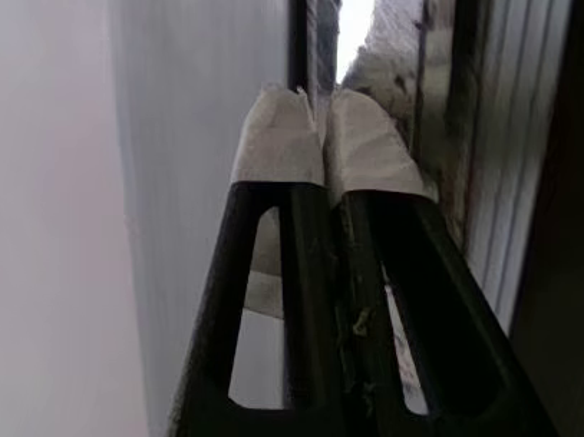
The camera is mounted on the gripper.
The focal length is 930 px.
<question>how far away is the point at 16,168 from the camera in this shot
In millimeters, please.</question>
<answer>569 millimetres</answer>
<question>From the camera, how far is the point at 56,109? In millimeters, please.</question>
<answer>509 millimetres</answer>
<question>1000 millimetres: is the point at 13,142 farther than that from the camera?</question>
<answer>No</answer>
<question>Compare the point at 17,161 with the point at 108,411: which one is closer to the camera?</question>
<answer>The point at 17,161</answer>
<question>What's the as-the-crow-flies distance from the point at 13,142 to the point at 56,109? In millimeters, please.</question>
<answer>62 millimetres</answer>
